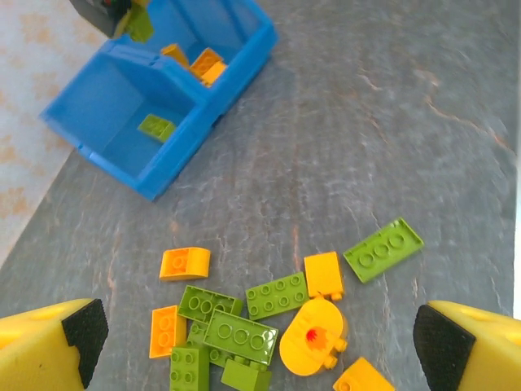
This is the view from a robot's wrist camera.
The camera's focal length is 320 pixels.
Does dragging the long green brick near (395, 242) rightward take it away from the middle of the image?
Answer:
yes
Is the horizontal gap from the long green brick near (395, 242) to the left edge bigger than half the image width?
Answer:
yes
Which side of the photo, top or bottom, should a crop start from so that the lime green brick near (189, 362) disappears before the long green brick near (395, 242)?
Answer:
bottom
